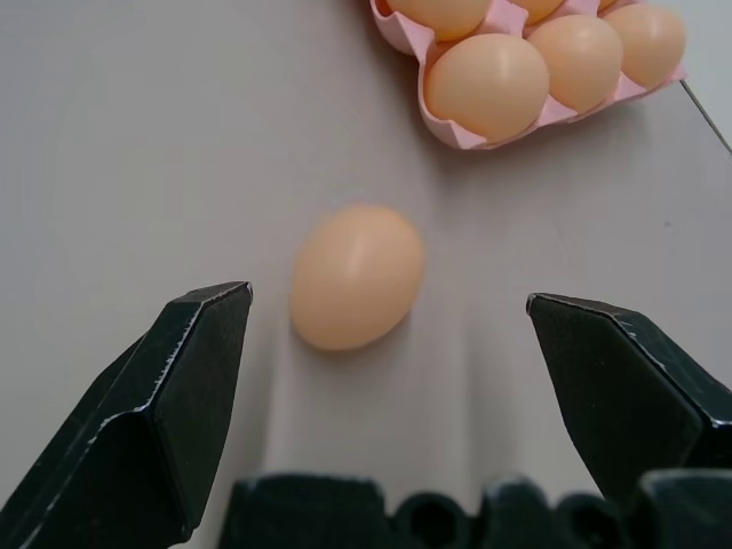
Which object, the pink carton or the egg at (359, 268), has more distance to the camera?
the pink carton
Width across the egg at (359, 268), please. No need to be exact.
5 centimeters
